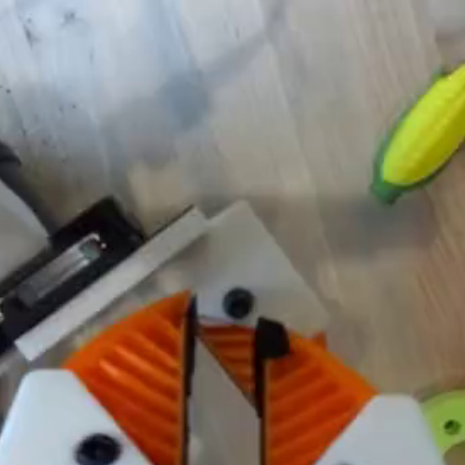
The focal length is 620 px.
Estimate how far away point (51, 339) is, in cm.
19.6
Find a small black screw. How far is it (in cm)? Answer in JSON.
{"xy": [100, 448], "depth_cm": 13.8}
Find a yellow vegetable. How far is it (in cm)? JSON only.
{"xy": [432, 129], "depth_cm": 33.4}
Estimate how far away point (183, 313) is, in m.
0.182
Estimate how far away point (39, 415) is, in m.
0.147
